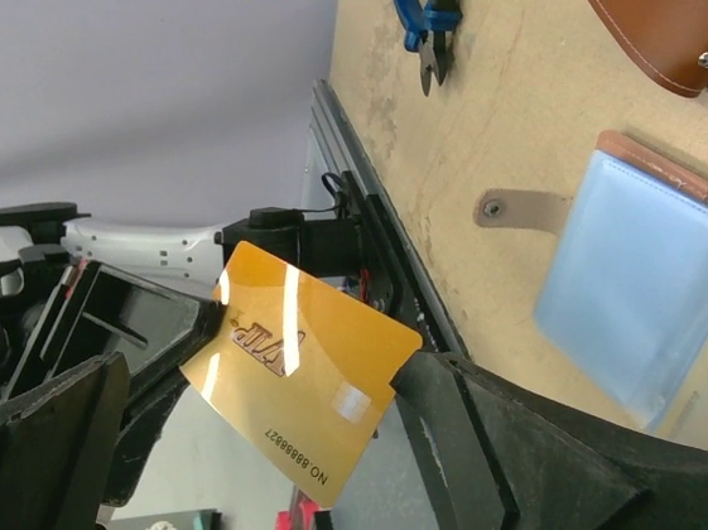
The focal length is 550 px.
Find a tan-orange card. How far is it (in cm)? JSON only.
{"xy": [304, 356], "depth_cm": 16.2}
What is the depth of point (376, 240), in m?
0.546
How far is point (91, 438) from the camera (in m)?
0.113
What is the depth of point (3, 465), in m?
0.078
